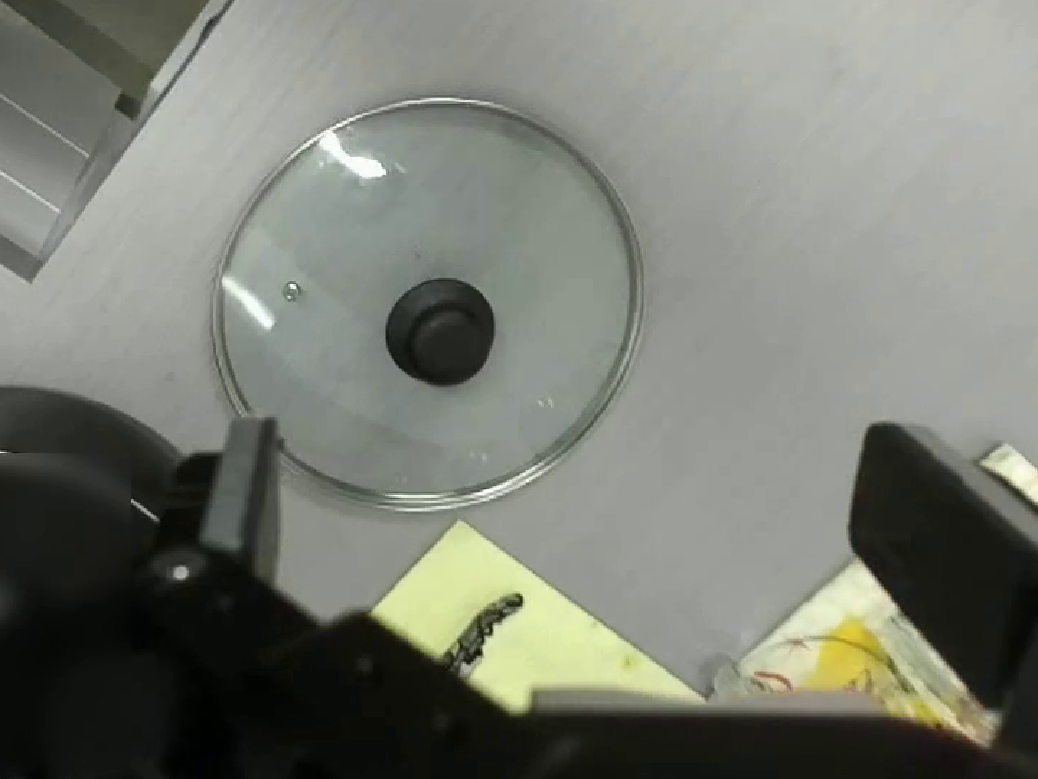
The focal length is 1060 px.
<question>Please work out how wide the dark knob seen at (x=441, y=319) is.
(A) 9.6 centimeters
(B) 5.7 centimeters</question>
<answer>B</answer>
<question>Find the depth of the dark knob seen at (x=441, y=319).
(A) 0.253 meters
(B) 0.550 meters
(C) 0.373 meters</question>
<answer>B</answer>
